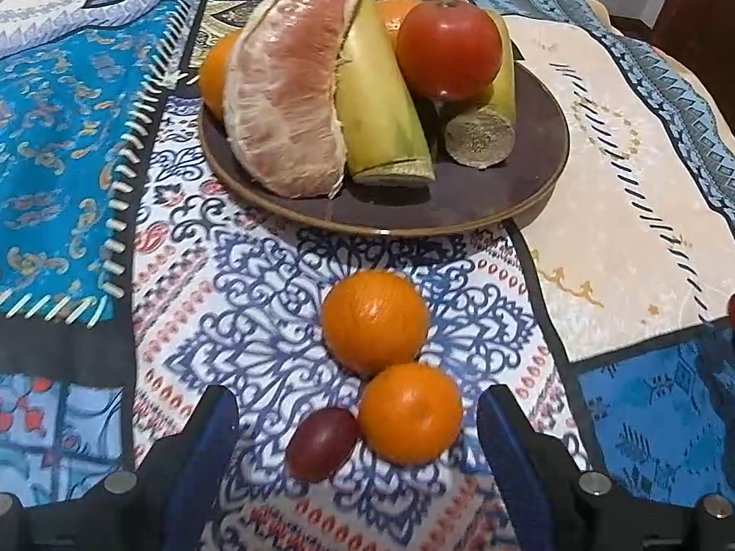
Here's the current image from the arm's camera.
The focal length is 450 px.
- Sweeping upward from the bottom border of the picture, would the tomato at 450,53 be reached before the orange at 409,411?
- No
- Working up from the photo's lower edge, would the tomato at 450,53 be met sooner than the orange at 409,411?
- No
